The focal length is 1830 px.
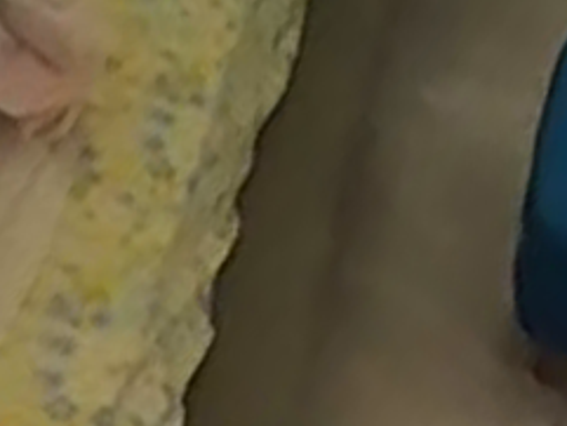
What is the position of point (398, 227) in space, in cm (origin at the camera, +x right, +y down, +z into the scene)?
(10.4, 1.3, 168.4)

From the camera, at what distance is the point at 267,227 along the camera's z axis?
168.5 cm

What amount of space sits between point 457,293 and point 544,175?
140 mm

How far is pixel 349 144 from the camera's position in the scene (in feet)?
5.617

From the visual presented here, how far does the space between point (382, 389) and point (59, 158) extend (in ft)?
1.808

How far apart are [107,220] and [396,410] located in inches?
21.23

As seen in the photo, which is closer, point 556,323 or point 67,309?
point 67,309

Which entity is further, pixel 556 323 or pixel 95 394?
pixel 556 323

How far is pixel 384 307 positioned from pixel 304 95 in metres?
0.207

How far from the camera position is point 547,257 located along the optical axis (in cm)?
157.5

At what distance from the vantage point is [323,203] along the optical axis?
1702 millimetres

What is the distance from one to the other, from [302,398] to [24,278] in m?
0.520

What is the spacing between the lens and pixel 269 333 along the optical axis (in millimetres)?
1617

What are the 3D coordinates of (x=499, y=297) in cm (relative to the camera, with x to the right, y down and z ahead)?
(18.7, 7.4, 161.9)

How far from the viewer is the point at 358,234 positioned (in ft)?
5.612

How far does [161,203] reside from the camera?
3.954 ft

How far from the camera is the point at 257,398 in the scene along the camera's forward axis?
160.1 centimetres

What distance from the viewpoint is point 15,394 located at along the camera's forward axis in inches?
43.18

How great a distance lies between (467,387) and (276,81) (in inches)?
13.93

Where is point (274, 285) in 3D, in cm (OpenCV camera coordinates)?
(-0.8, 6.5, 164.6)
